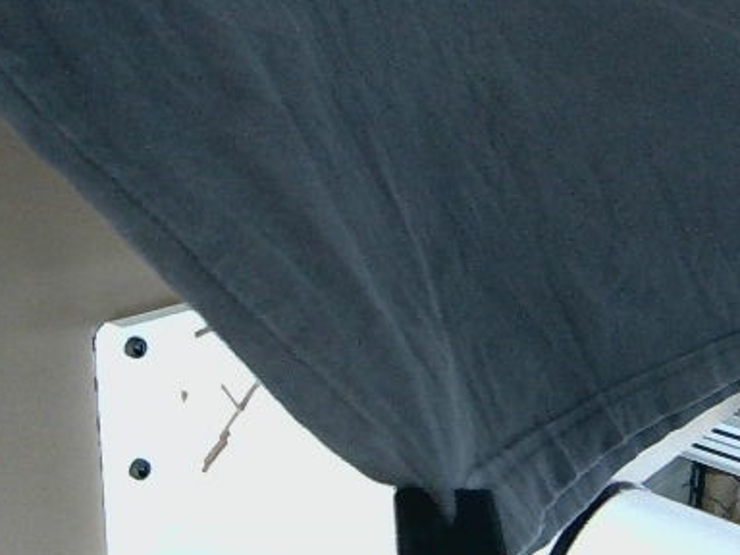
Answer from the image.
Give me the depth of the point at (135,282). Tell me briefly.
Answer:
Roughly 15.1 in.
Let me know the depth of the point at (207,426). Answer in a sentence.
Answer:
The depth is 15.8 in.
From where the camera stands, is the point at (359,459) or the point at (105,446) closer? Answer in a sentence.
Answer:
The point at (359,459) is closer to the camera.
Please tell me the depth of the point at (184,317) as seen from the camera. Tell me briefly.
Answer:
Around 15.3 in.
From this vantage point, how far off is the point at (68,236)? Tell me briefly.
Answer:
Maybe 14.2 in.
Please report the distance between the lens and the point at (56,363). Tell me briefly.
Answer:
Roughly 14.4 in from the viewpoint.
Estimate, in the real 3D scene, the distance from the point at (359,459) to the point at (184,317). Answer in a sentence.
Answer:
The distance is about 5.5 in.
